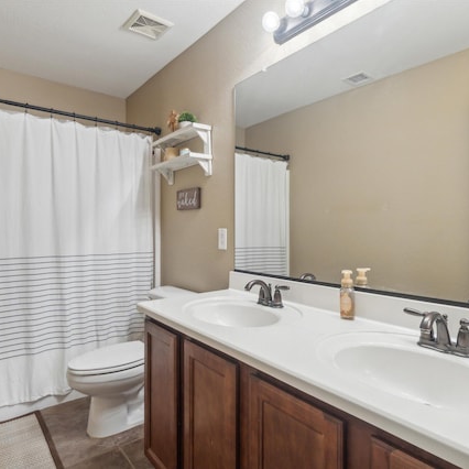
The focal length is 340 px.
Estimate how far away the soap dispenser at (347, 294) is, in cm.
125.3
